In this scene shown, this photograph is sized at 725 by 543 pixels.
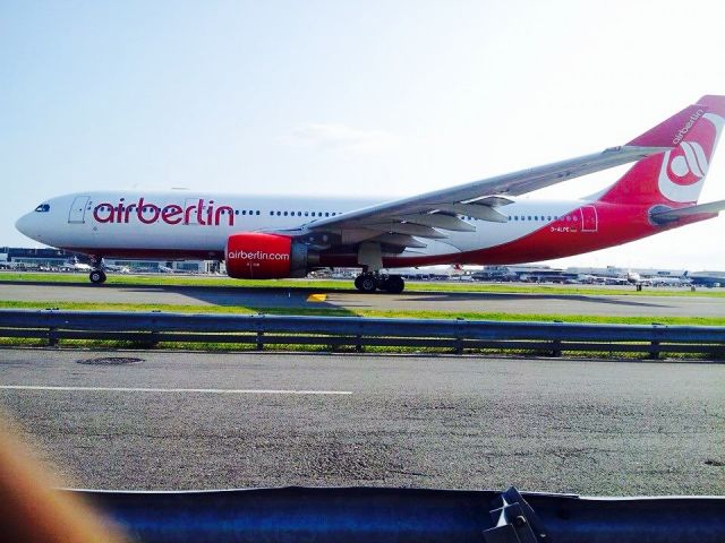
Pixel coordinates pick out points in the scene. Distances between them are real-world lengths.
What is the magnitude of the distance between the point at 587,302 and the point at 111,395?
19291mm

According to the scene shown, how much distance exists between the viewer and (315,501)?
2.32 metres

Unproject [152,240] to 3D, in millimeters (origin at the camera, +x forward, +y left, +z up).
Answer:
(24281, 7985, 1184)

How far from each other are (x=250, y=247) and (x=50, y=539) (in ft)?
61.9

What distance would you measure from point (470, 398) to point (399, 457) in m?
2.40

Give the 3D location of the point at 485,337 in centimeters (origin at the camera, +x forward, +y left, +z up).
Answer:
(1054, -203, -109)

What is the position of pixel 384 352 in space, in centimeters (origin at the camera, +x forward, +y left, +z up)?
(1068, -37, -135)

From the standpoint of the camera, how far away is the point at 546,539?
2.18 m

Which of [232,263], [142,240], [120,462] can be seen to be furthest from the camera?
[142,240]

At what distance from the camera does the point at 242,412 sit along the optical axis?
19.7 feet

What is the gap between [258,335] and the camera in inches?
413

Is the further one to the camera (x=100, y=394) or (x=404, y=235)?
(x=404, y=235)

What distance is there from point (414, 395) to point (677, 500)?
15.6ft

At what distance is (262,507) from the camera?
7.54 feet

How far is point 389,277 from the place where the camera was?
24.6 m

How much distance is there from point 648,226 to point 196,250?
1790cm

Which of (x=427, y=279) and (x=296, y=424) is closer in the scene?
(x=296, y=424)

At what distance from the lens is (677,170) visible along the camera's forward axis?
84.6 feet

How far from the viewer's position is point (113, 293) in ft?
65.0

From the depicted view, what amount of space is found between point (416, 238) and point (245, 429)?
19612 mm

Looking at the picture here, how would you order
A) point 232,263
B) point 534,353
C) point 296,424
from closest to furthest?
point 296,424 < point 534,353 < point 232,263

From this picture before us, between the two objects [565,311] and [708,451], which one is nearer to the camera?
[708,451]

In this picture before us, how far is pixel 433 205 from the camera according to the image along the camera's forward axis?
65.9ft
